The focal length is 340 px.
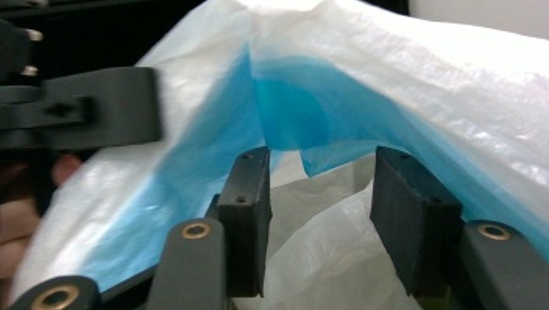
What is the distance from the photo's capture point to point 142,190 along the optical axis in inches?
4.55

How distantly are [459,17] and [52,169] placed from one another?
181.8 centimetres

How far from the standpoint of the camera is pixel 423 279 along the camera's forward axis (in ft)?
0.237

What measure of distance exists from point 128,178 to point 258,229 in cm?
6.2

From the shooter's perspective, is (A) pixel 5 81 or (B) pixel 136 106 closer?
(B) pixel 136 106

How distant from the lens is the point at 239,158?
0.100 metres

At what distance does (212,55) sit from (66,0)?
102.0cm

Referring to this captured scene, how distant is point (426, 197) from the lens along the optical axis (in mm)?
69

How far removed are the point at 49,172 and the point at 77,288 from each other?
112mm

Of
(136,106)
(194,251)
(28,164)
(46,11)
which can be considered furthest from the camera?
(46,11)

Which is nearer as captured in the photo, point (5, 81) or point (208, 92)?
point (208, 92)

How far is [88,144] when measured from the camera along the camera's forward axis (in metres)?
0.108

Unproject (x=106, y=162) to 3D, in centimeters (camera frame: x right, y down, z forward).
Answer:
(-5.7, 0.3, 11.9)

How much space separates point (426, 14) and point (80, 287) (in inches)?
74.98

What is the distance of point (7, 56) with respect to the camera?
16.4 centimetres

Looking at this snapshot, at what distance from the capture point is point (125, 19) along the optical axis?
3.307 feet

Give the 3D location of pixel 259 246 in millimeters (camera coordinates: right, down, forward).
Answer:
(-3, 21, 77)

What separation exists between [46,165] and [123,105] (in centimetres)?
7.2

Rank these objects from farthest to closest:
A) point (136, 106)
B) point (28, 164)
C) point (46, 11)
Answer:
point (46, 11), point (28, 164), point (136, 106)

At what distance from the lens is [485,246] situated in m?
0.059

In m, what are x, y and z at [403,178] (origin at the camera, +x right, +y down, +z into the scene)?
(0.030, 0.005, 0.078)

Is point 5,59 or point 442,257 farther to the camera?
point 5,59

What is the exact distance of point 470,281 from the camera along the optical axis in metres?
0.060
